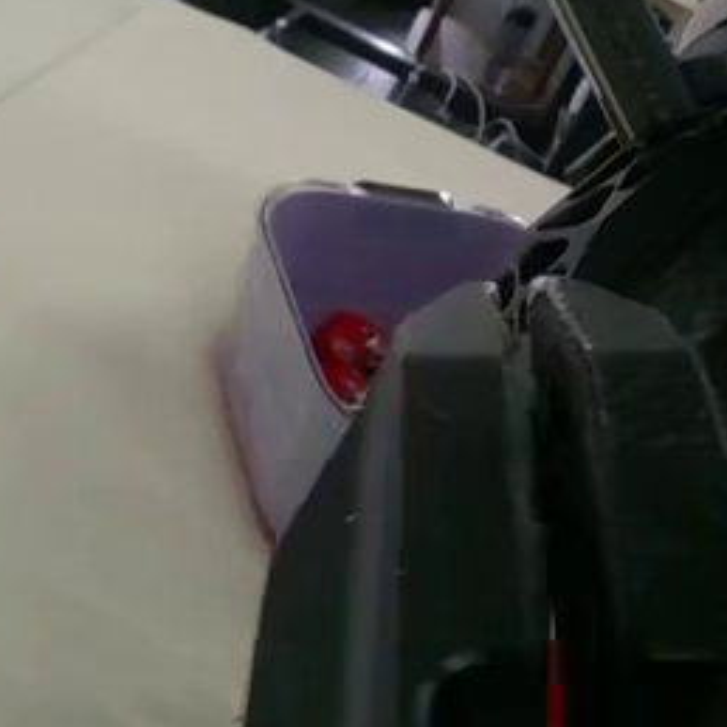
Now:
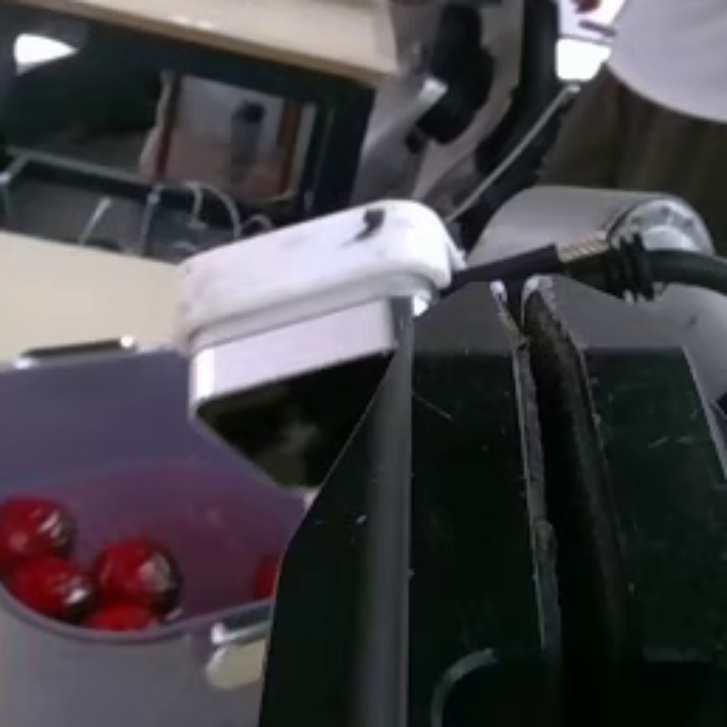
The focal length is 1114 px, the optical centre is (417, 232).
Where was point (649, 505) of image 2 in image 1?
on the gripper
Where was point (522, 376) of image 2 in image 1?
on the gripper
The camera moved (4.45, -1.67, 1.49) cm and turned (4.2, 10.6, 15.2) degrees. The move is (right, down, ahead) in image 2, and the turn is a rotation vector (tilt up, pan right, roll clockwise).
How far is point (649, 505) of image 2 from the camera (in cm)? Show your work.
In image 1: it moves with the camera, so can't triangulate
Depth ≈ 6.4 cm
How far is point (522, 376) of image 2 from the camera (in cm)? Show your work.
In image 1: it moves with the camera, so can't triangulate
Depth ≈ 7.6 cm
